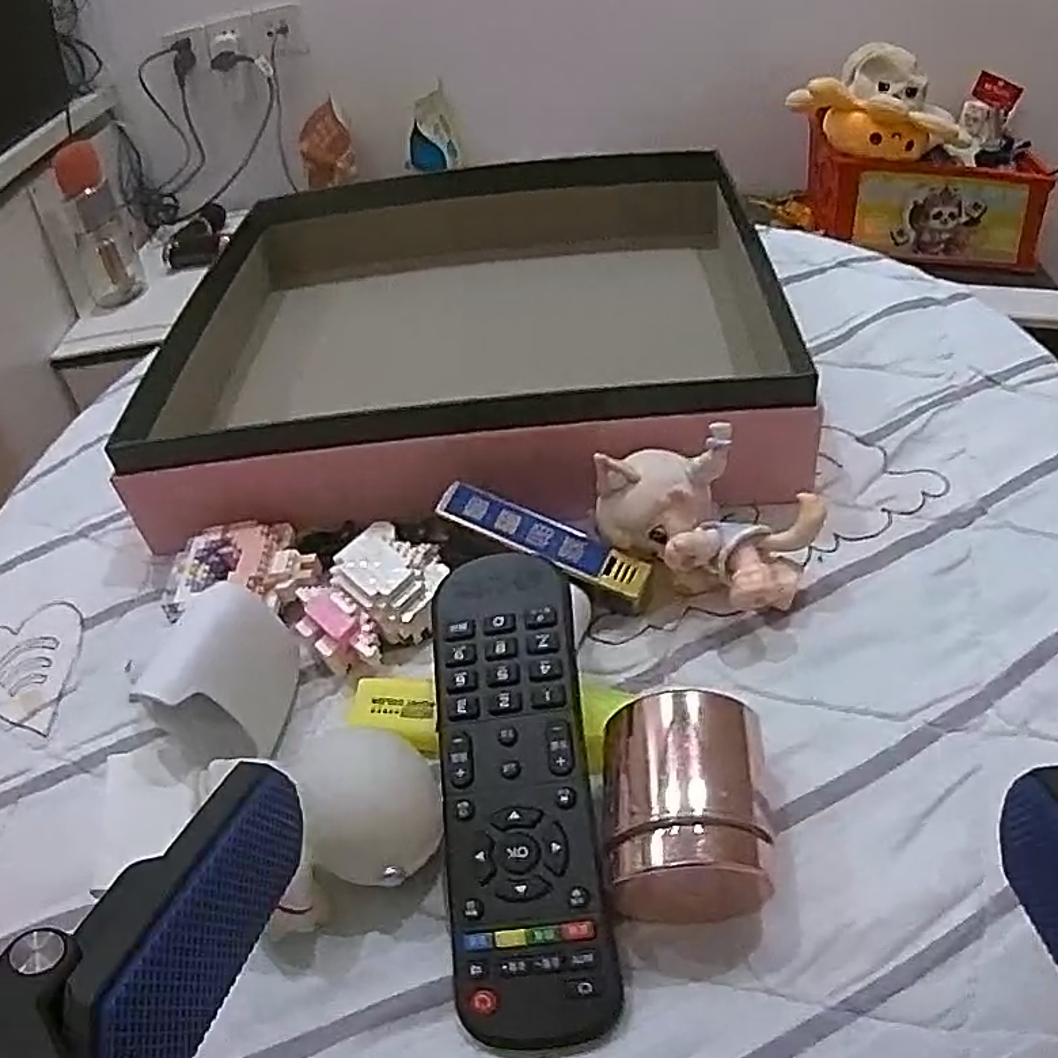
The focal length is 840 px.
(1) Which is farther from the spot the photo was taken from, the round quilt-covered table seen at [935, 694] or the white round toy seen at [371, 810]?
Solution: My answer is the round quilt-covered table.
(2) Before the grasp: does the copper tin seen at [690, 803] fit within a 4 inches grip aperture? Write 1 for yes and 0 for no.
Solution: 1
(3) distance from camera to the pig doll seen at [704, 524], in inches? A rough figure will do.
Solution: About 11 inches from the camera.
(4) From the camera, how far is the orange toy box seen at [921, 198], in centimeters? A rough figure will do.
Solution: I'd estimate 102 centimeters.
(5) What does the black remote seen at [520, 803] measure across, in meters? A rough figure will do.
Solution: It measures about 0.04 meters.
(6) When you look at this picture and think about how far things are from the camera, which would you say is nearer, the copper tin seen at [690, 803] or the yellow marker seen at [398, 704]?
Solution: The nearer one is the copper tin.
